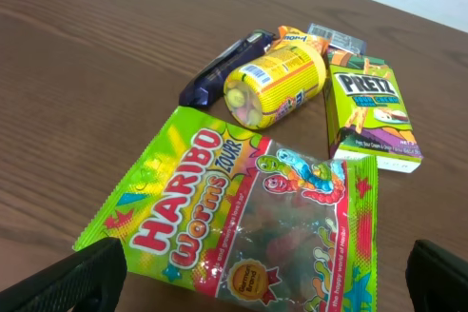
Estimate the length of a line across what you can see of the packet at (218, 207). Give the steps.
Real size ~ 18.4 cm
Edges: (121, 181), (375, 251)
Apparent size = sqrt((375 - 121)**2 + (251 - 181)**2) = 263 px
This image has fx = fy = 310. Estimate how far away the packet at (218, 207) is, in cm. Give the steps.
Distance = focal length * real size / apparent size = 310 * 18.4 / 263 = 21.7 cm
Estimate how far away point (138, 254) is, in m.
0.188
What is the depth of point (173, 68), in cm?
32.1
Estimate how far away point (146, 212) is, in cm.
20.5
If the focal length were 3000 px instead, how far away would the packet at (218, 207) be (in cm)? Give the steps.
Distance = focal length * real size / apparent size = 3000 * 18.4 / 263 = 209.9 cm
